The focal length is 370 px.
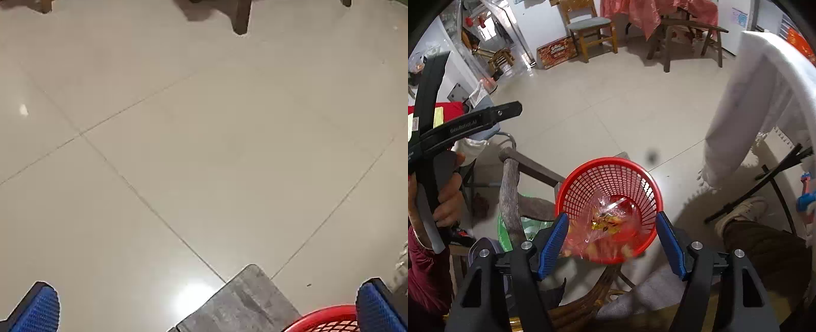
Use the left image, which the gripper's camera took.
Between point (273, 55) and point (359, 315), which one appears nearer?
point (359, 315)

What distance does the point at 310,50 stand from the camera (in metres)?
1.319

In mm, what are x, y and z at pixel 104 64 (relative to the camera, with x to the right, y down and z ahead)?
(-318, -328, 1120)

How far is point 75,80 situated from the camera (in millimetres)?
1060

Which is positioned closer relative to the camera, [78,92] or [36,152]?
[36,152]

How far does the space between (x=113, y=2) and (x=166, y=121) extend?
735mm

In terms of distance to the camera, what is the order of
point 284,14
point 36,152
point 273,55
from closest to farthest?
1. point 36,152
2. point 273,55
3. point 284,14

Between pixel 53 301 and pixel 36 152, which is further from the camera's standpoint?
pixel 36 152

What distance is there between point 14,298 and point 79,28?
984 millimetres

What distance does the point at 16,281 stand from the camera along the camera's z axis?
0.669 meters

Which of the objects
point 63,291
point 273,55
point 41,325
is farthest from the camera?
point 273,55

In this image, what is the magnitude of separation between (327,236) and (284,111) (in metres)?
0.418

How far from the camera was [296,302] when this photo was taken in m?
0.720

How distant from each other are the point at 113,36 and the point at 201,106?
473 mm

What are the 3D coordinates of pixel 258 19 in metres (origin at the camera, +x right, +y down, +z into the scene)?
(0.223, -0.608, 1.421)

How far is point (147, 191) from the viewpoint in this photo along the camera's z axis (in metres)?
0.848

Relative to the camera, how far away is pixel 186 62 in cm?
116.6

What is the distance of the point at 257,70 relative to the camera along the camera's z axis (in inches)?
46.82

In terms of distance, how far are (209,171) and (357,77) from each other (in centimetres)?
74.4

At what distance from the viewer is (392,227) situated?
0.866 meters

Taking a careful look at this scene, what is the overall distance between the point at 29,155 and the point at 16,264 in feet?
0.991

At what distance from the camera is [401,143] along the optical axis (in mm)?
1074

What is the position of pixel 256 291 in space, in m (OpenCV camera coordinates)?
(0.071, 0.168, 0.470)
